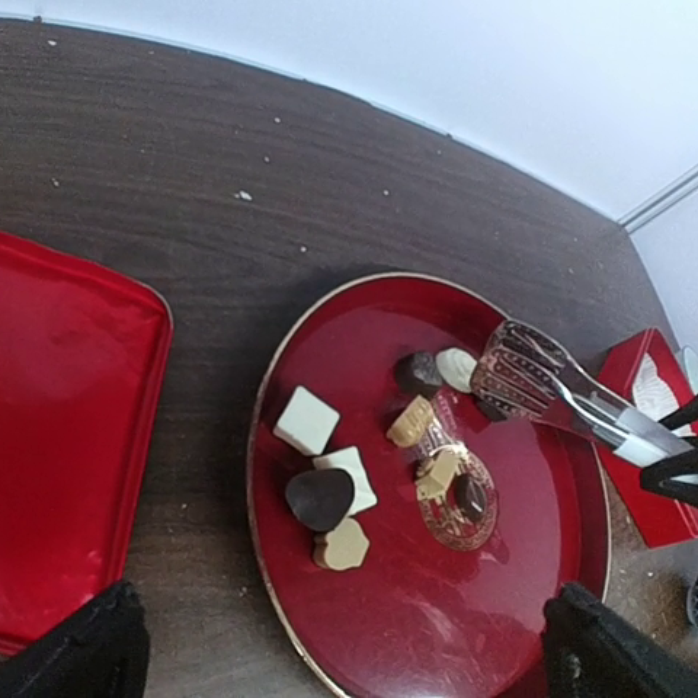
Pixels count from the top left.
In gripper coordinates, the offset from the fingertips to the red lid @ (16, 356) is 15.6 centimeters left, 0.8 centimeters up and 11.7 centimeters forward.
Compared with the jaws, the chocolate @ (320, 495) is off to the left.
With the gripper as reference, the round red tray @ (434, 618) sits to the right.
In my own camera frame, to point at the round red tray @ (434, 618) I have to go down.
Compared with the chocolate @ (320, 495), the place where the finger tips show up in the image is lower.
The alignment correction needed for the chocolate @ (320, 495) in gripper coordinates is 1.2 centimeters left and 6.7 centimeters down.
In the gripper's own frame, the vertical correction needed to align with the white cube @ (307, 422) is 4.2 centimeters down.
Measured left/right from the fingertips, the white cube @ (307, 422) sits 1.9 centimeters left.
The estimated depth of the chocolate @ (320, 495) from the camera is 23.1 centimeters.
